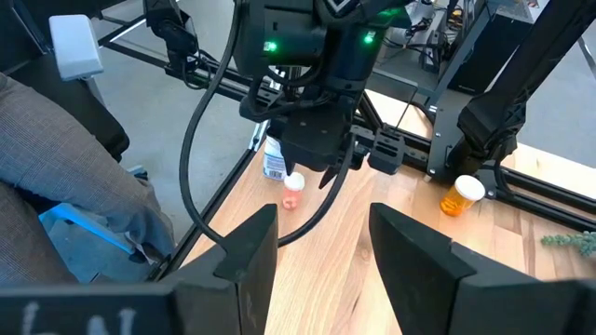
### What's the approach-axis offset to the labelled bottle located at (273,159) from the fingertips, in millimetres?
318

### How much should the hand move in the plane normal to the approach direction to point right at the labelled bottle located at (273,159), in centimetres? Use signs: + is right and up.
(-4.7, -9.1)

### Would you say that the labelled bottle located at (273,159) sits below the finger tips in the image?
no

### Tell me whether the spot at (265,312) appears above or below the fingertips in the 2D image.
below

